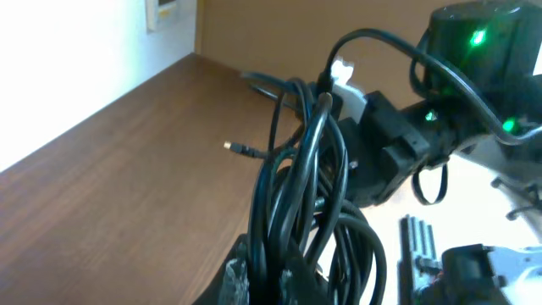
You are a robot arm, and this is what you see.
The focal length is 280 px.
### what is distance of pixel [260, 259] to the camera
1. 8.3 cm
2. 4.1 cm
1

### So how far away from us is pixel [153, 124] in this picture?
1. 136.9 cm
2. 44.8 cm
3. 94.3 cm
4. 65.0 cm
4

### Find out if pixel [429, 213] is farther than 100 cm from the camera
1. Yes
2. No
2

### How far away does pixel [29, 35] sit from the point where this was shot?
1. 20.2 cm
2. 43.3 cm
2

